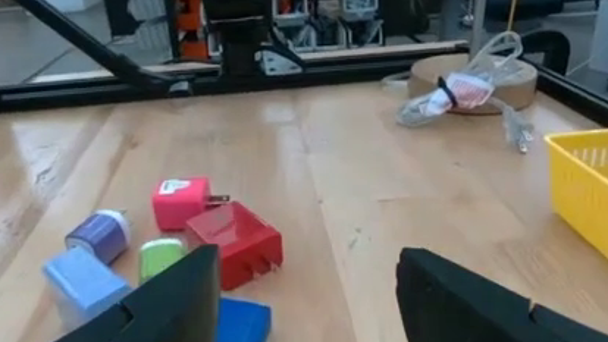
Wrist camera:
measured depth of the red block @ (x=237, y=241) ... 30.4 centimetres.
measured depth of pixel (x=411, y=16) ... 239.6 centimetres.
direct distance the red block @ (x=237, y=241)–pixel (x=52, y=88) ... 49.9 centimetres.
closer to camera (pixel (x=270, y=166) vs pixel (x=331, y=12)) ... Pixel (x=270, y=166).
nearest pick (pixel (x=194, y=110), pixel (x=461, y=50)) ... Pixel (x=194, y=110).
